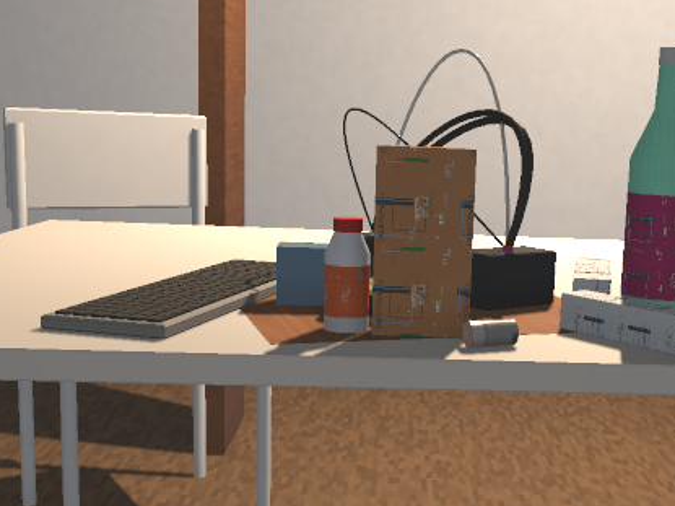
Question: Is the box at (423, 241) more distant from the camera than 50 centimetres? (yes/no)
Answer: Yes.

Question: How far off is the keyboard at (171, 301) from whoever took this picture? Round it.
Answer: 110 centimetres.

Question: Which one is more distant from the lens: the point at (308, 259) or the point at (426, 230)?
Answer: The point at (308, 259).

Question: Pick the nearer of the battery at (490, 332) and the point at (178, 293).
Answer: The battery at (490, 332).

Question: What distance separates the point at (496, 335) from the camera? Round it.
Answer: 97 centimetres.

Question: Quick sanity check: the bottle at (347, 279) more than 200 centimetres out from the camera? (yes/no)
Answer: No.

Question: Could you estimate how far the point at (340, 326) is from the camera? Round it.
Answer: 103 centimetres.

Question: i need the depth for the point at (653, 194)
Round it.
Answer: 102 centimetres.

